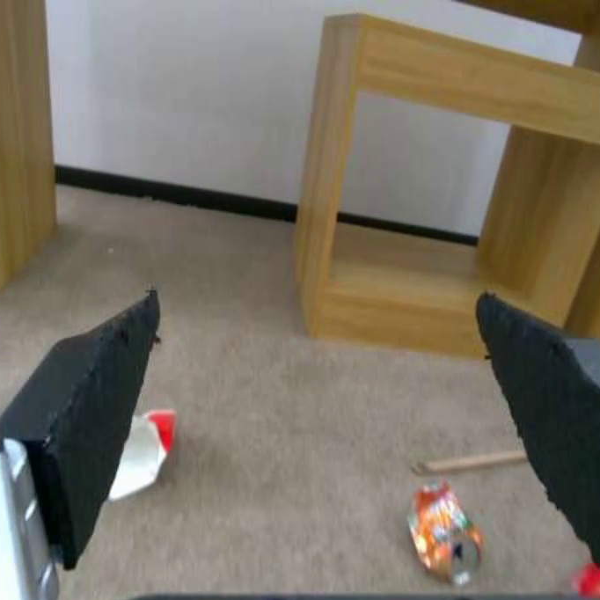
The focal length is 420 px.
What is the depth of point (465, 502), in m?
0.636
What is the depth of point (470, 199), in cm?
145.2
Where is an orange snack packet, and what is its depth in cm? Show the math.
Location: (442, 540)
Endpoints: (416, 553), (469, 518)
Span in pixels = √((469 − 416)² + (553 − 518)²) = 64 px
Real span ≈ 8.0 cm
Distance from the camera = focal length × real span ÷ span in pixels = 420 × 8.0 ÷ 64 = 52.5 cm
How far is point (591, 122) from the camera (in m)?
0.806
